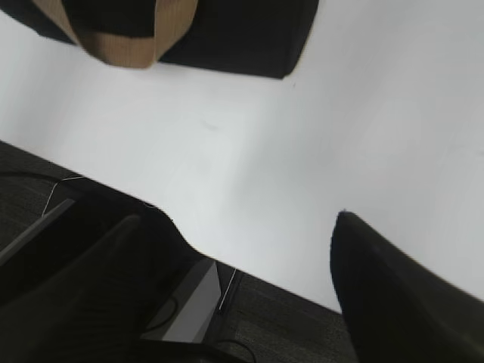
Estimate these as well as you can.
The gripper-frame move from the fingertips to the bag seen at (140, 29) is 6.9 centimetres to the left, 5.2 centimetres up and 19.2 centimetres forward.
